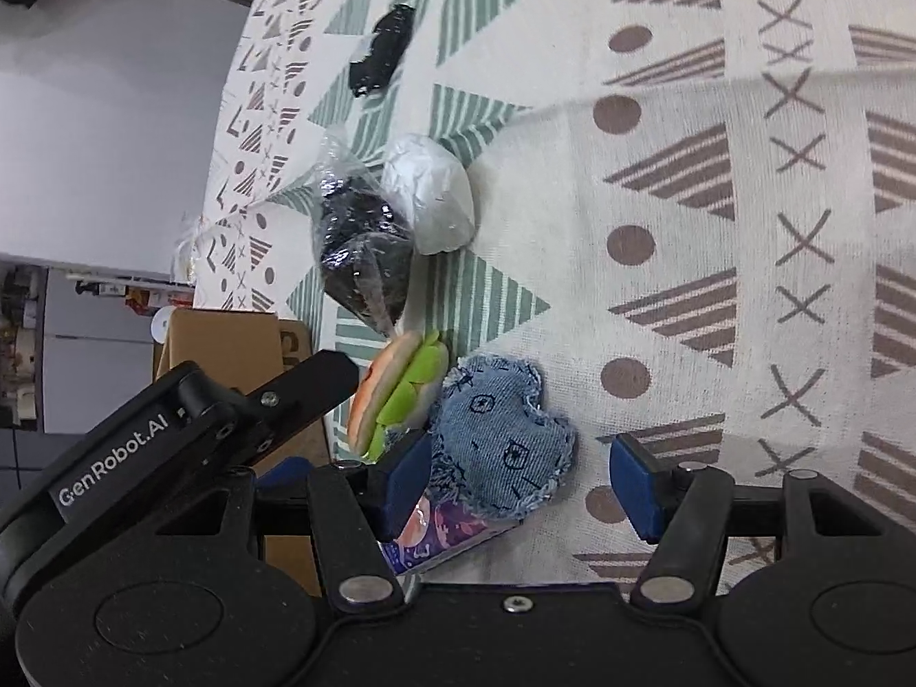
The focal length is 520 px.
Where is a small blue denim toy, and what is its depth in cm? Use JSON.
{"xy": [501, 452], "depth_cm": 17.0}
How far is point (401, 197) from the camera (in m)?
0.201
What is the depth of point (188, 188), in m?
1.221
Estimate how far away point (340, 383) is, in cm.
14.4
